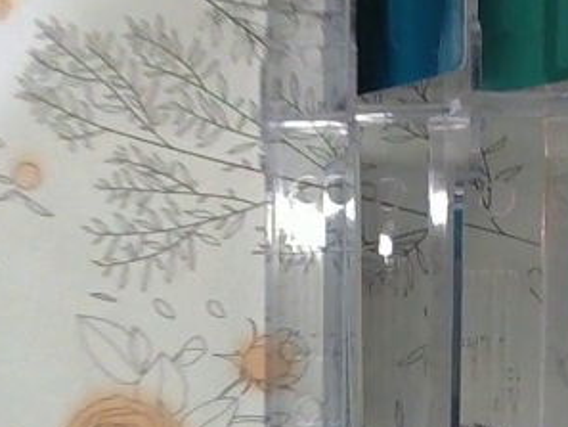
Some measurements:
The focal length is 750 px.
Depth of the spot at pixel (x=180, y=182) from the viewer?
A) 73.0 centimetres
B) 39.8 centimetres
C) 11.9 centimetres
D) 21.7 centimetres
D) 21.7 centimetres

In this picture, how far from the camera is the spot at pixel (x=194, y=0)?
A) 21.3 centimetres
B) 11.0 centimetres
A) 21.3 centimetres

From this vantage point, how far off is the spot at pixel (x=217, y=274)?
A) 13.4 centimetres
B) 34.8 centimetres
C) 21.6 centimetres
C) 21.6 centimetres

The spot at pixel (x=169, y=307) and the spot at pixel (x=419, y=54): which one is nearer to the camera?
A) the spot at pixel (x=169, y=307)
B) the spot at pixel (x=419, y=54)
B) the spot at pixel (x=419, y=54)

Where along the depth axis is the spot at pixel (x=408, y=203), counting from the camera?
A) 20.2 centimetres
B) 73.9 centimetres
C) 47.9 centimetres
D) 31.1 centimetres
A) 20.2 centimetres

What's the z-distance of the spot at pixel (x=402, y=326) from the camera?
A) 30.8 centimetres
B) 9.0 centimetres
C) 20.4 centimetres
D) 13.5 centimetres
C) 20.4 centimetres

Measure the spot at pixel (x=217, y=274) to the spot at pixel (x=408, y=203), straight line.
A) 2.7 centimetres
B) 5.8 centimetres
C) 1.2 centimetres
B) 5.8 centimetres

